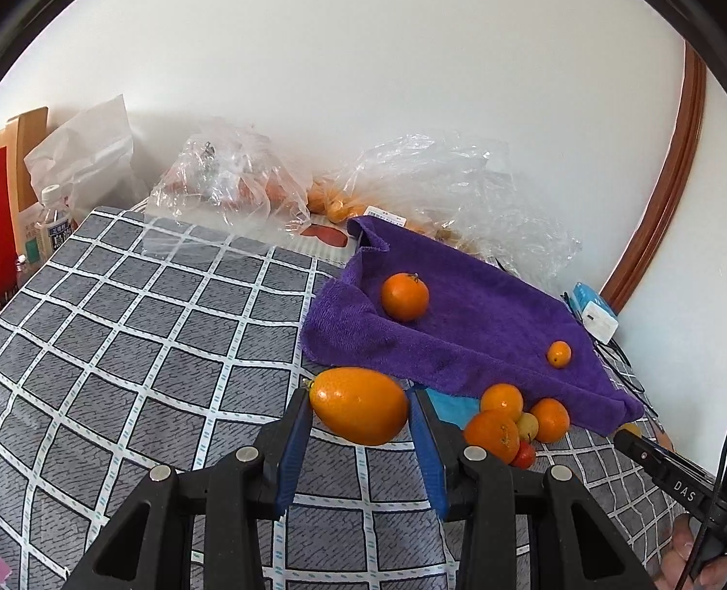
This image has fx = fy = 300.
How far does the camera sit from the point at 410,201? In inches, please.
17.0 in

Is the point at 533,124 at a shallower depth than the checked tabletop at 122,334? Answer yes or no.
No

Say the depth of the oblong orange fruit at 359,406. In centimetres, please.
10.2 cm

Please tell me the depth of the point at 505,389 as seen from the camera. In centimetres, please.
19.4 cm

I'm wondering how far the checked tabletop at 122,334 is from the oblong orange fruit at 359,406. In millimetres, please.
160 mm

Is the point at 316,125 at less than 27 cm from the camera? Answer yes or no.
No

